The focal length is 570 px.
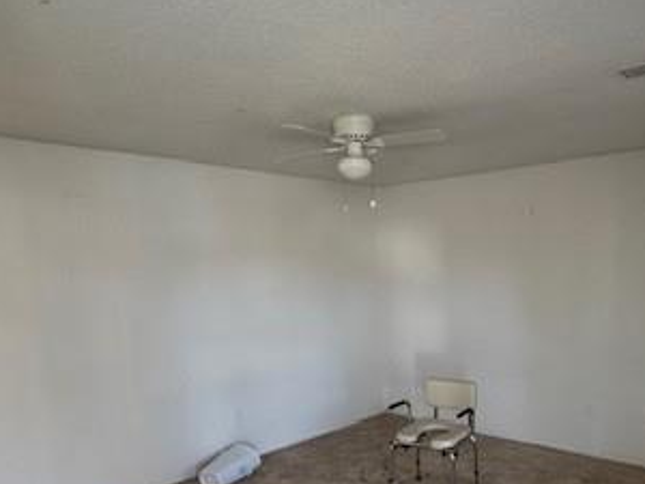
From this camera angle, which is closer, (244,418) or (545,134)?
(545,134)

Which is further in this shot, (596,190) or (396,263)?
(396,263)

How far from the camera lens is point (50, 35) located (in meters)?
2.13

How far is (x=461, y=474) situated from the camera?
3.85m

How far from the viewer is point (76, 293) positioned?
375 centimetres

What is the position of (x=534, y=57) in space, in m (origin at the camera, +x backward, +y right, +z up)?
(-2.19, 0.81, 0.68)

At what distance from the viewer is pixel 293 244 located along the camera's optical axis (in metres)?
4.94

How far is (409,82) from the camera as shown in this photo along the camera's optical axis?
2513 millimetres

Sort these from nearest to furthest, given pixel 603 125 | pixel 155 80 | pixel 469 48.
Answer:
pixel 469 48, pixel 155 80, pixel 603 125

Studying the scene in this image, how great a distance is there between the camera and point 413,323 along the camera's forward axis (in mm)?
5309

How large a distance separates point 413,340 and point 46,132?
11.0 ft

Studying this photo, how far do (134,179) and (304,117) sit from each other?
4.98 feet

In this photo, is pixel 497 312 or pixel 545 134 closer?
pixel 545 134

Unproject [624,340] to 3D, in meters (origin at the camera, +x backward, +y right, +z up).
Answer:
(-3.86, 2.23, -0.72)

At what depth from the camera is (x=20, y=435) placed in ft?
11.3

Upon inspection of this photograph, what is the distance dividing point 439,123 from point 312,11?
58.2 inches

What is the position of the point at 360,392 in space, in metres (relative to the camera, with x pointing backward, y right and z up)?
(-5.33, 0.39, -1.47)

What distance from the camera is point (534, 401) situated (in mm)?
4360

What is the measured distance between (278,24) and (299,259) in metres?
3.12

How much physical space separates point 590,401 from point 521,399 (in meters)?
0.59

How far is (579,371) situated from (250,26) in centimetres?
348

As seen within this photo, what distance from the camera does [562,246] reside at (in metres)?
4.25

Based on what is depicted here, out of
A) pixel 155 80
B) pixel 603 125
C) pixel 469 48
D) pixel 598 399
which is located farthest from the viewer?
pixel 598 399
